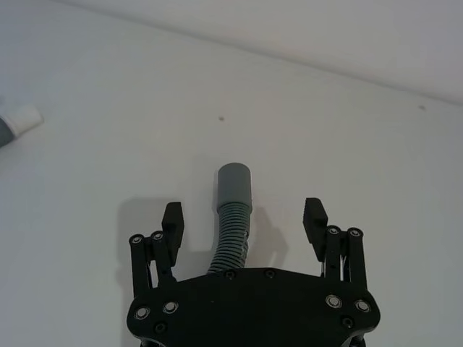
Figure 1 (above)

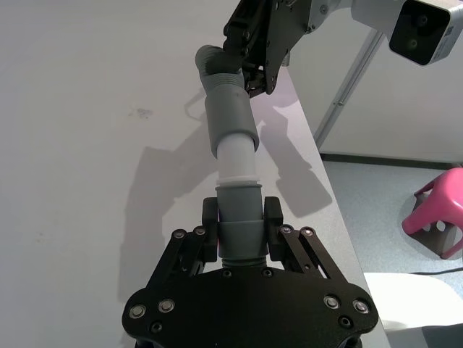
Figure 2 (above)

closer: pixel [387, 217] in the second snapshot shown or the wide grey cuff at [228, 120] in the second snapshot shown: The wide grey cuff at [228, 120] in the second snapshot shown
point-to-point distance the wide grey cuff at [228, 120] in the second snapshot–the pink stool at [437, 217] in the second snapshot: 122.0cm
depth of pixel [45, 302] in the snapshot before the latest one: 18.0cm
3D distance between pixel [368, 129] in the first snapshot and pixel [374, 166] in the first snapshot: 5.0cm
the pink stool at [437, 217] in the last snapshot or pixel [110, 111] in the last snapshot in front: Pixel [110, 111] in the last snapshot
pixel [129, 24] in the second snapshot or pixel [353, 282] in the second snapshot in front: Pixel [353, 282] in the second snapshot
